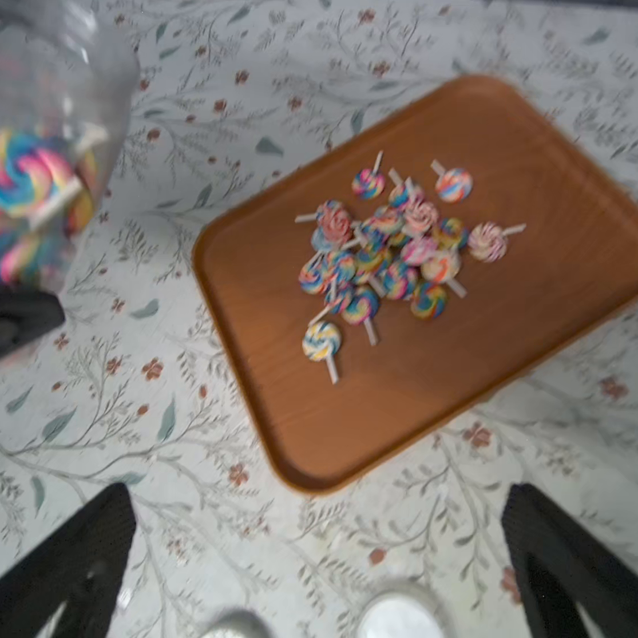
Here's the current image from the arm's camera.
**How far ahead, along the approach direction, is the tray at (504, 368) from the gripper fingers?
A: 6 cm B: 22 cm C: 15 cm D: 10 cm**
C

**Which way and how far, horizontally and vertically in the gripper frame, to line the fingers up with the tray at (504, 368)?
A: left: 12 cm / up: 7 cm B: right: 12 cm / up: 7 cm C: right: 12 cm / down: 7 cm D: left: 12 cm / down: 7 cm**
C

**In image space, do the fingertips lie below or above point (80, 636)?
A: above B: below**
A

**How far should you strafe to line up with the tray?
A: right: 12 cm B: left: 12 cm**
A

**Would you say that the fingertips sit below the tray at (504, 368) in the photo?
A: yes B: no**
A

